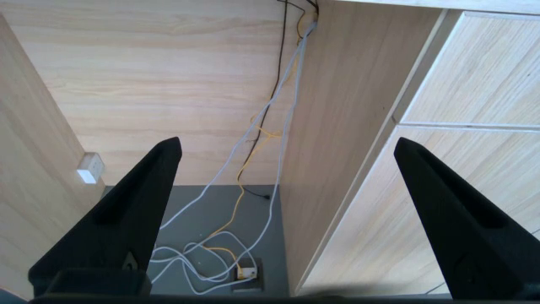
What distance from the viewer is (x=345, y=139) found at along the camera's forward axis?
0.470 metres

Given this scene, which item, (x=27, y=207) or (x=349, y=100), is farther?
(x=27, y=207)

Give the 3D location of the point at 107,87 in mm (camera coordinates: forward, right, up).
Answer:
(781, -450, 210)

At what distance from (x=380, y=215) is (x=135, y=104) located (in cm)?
73.3

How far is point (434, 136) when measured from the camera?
15.03 inches

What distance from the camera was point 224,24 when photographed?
66.7 centimetres

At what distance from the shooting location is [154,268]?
0.971m

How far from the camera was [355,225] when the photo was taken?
497 millimetres

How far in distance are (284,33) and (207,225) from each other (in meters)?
0.708

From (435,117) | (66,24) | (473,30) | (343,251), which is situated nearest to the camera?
(473,30)

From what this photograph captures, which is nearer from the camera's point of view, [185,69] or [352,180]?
[352,180]

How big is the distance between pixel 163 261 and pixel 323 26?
0.876 meters

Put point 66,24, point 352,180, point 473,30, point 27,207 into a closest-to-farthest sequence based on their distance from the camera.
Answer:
point 473,30 < point 352,180 < point 66,24 < point 27,207

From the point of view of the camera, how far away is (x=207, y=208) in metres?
1.078

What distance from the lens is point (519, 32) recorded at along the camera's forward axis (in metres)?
0.264

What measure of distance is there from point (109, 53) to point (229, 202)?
25.03 inches

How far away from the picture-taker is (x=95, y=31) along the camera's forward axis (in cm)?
66.6

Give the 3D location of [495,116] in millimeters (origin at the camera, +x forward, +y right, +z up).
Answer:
(359, 292, 59)

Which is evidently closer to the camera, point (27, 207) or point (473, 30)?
point (473, 30)

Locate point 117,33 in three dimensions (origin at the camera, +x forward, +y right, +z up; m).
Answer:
(0.672, -0.364, 0.312)

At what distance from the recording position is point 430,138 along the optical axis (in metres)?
0.387

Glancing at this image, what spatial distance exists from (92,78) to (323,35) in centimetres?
62.2

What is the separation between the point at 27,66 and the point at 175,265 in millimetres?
710
